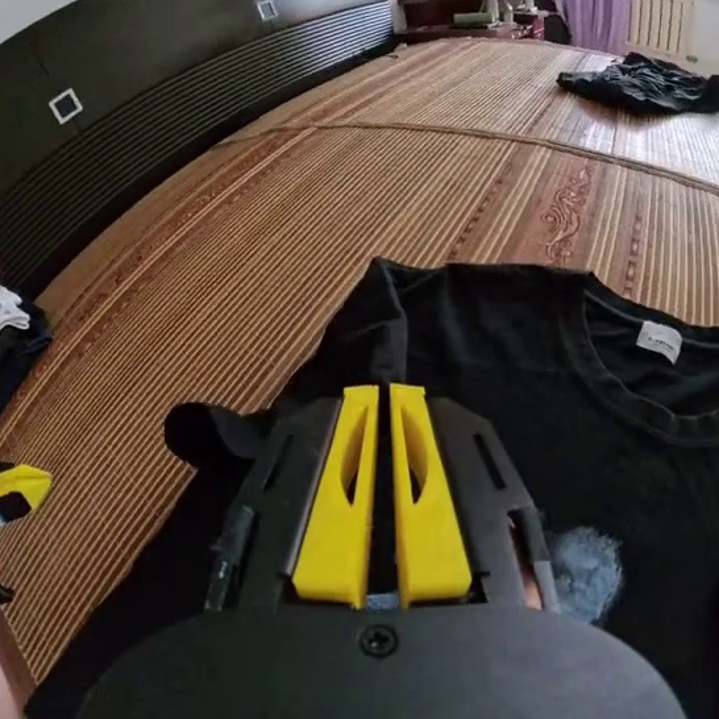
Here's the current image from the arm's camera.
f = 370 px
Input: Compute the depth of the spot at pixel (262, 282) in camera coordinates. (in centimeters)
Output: 59.1 centimeters
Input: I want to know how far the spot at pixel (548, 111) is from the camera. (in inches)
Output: 28.4 inches
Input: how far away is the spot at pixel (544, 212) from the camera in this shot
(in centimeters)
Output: 51.4 centimeters
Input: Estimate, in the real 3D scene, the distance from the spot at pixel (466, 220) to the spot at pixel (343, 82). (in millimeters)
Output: 1191 millimeters
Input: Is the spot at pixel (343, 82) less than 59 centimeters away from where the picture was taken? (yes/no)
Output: no
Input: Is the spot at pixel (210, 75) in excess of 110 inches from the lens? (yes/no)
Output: no
